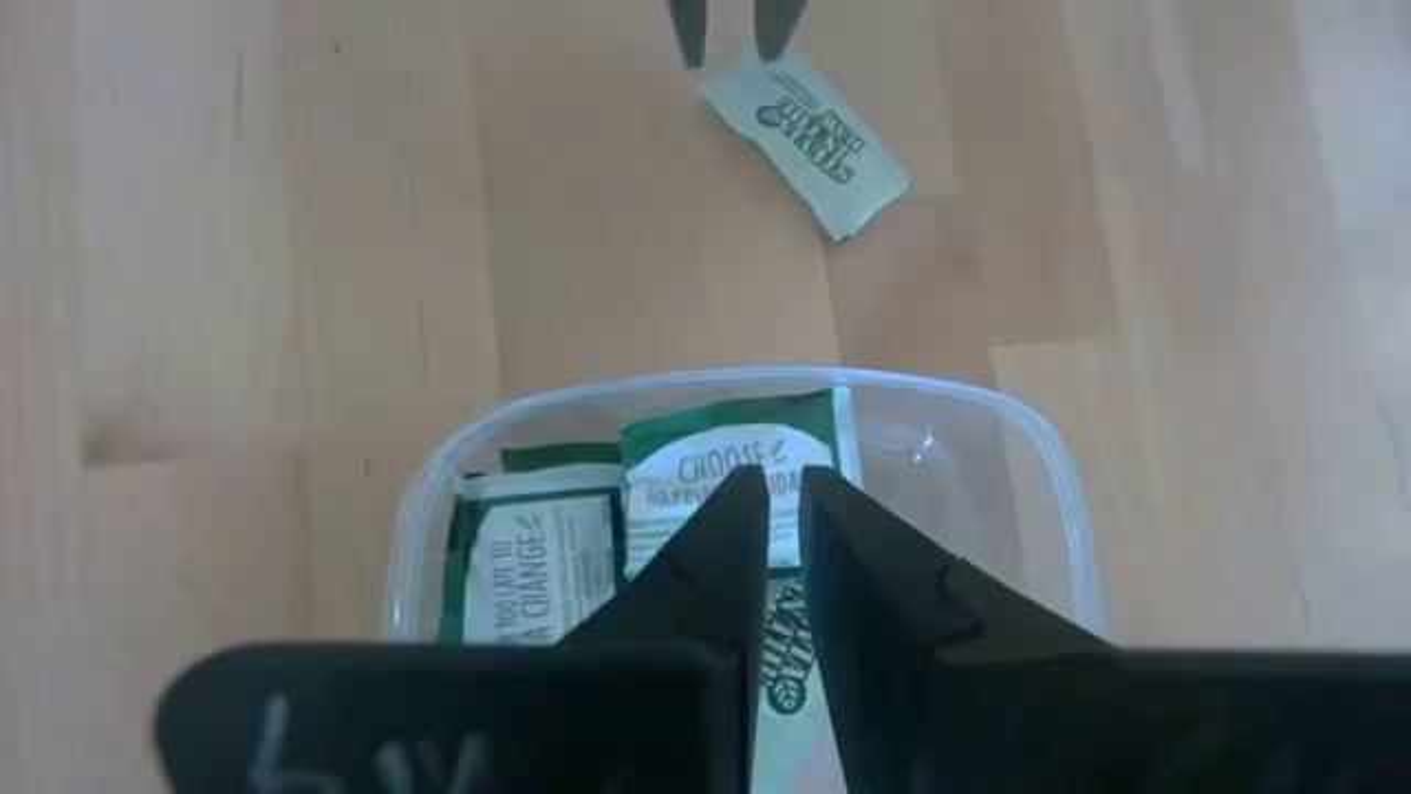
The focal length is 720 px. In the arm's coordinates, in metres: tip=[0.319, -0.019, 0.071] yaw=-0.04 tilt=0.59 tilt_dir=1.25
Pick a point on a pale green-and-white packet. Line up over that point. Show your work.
Pale green-and-white packet: pixel (777, 100)
Spot straight below the gripper: (685, 531)
Offset right in the picture ≈ 0.025 m
Offset up in the picture ≈ 0.126 m
Picture right, in the arm's axes = (cos(yaw), sin(yaw)) = (cos(-0.04), sin(-0.04)) = (0.999, -0.040)
Picture up, in the arm's axes = (-sin(yaw), cos(yaw)) = (0.040, 0.999)
Move = offset right × picture right + offset up × picture up = 0.025 × (0.999, -0.040) + 0.126 × (0.040, 0.999) = (0.030, 0.125) m
Goal = tip + move = (0.319, -0.019) + (0.030, 0.125) = (0.349, 0.106) m
Length of the move = √(0.030² + 0.125²) = 0.129 m
Lined up before the move (within 0.02 m)? 0.129 ≥ 0.02, so no
